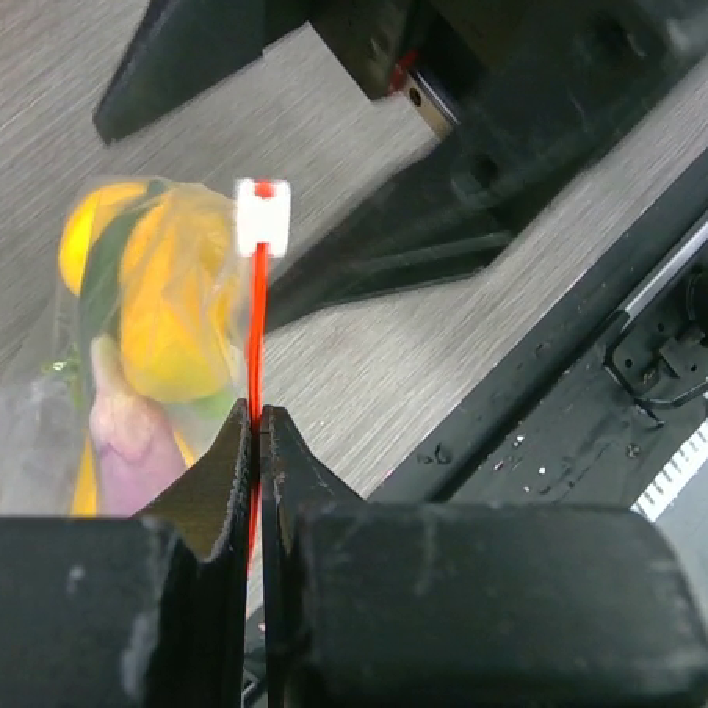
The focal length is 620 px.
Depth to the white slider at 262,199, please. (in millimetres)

125 millimetres

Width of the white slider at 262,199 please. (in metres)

0.011 metres

